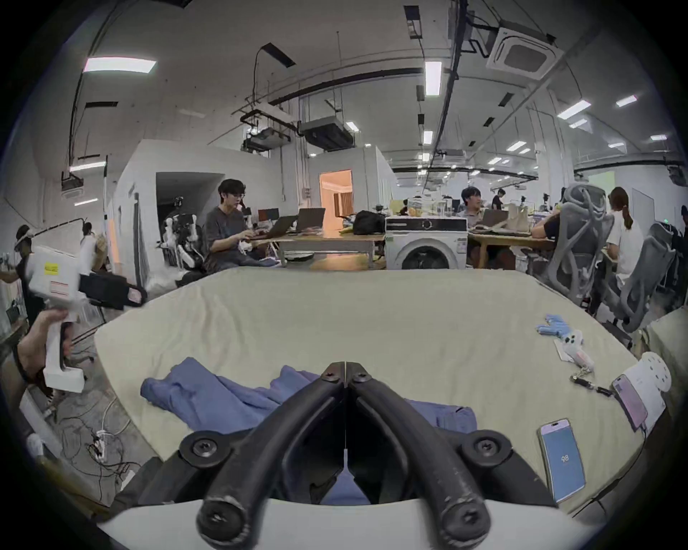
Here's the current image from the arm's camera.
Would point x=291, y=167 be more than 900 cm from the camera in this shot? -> No
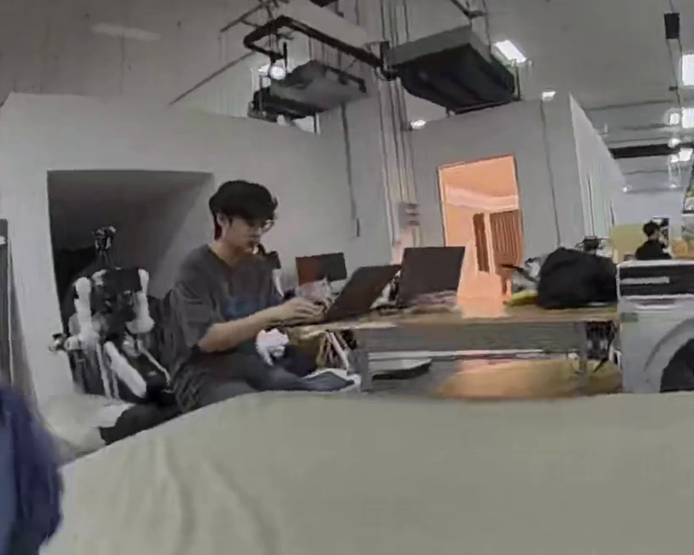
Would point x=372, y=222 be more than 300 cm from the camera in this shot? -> Yes
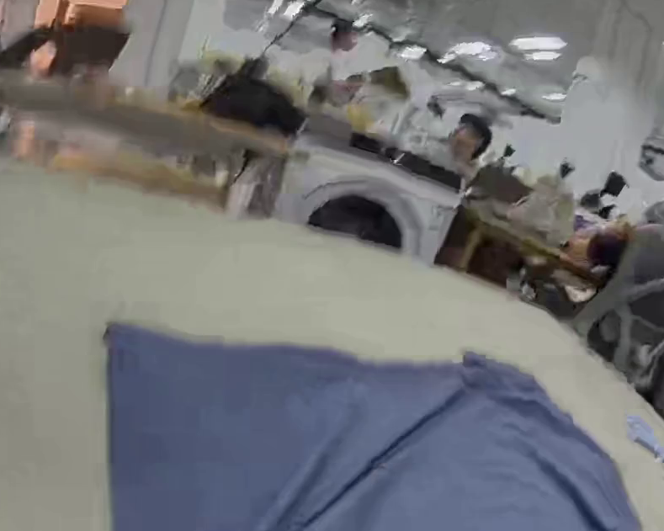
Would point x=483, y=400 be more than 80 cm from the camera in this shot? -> No
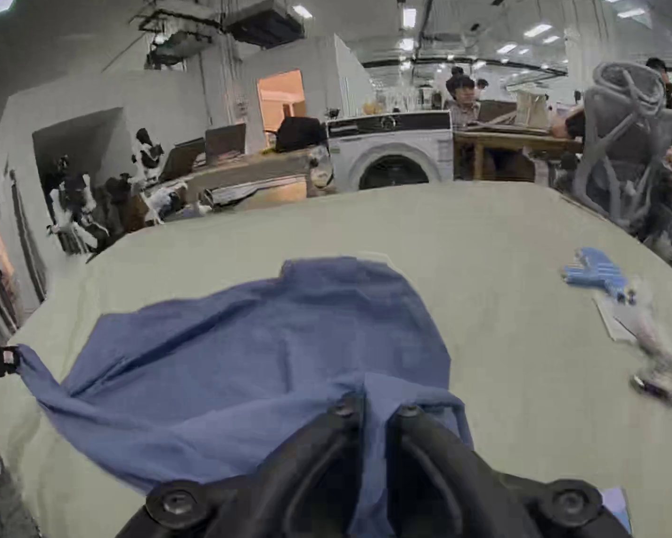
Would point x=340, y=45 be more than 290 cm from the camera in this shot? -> Yes
